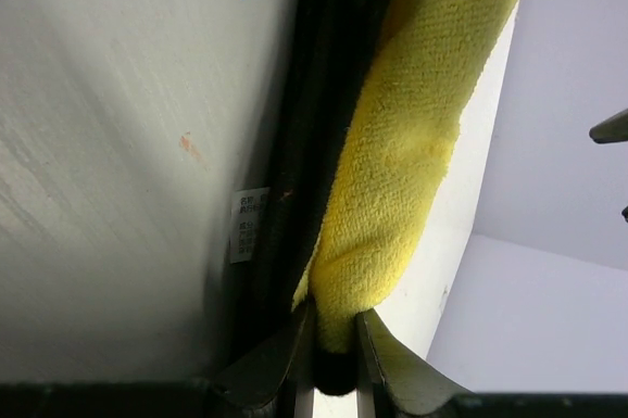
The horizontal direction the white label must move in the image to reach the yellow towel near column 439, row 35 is right.
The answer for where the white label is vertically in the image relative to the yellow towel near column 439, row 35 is down.
